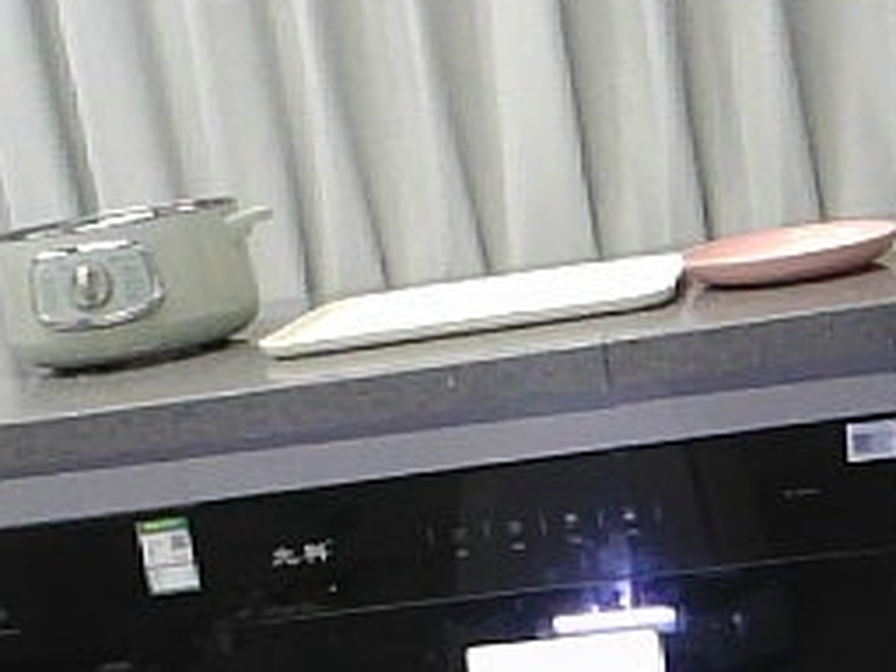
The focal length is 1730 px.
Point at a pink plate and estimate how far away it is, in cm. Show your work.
Position in the image: (841, 246)
Edges: (684, 269), (895, 239)
Size in the image = sqrt((895 - 684)^2 + (269 - 239)^2) = 213 px
True size: about 18.1 cm
Depth = focal length * true size / size in the image = 1730 * 18.1 / 213 = 147.0 cm
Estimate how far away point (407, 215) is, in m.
1.983
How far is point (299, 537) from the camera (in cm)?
142.7
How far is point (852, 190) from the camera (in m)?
1.917
